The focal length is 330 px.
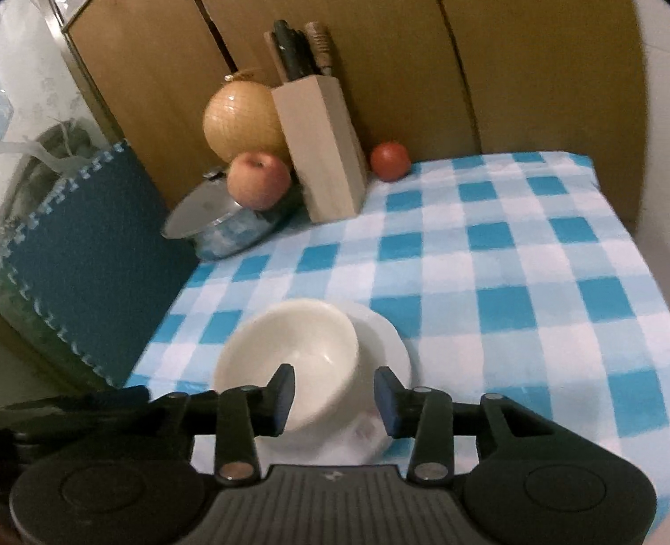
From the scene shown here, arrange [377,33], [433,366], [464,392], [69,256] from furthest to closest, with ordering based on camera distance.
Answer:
1. [69,256]
2. [377,33]
3. [433,366]
4. [464,392]

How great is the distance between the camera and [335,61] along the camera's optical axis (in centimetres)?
47.6

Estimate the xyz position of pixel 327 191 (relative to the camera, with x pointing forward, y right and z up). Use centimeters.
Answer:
(47.4, -1.1, 11.8)

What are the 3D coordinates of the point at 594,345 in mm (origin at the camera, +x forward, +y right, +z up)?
(215, 223, -58)

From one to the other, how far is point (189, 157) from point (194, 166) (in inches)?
1.04

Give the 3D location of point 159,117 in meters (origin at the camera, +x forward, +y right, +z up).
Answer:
(0.612, -0.389, 0.354)

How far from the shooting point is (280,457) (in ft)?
0.675

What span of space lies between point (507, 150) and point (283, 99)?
385 millimetres

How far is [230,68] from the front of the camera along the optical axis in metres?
0.519

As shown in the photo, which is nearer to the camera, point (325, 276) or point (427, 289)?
point (427, 289)

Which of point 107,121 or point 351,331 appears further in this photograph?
point 107,121

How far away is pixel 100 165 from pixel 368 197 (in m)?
0.662

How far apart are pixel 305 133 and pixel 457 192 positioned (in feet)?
0.768

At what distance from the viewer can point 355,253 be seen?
1.382 ft

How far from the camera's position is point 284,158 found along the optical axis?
0.488 meters

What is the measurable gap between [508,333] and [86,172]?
87.5cm

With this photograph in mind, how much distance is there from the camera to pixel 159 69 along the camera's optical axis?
0.527 meters

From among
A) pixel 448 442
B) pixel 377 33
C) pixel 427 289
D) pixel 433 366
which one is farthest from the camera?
pixel 377 33

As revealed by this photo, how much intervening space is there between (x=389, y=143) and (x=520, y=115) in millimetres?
238

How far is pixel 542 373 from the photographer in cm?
22.0

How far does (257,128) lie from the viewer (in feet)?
1.469

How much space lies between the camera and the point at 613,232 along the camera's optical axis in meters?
0.295

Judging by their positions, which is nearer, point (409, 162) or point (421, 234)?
point (421, 234)
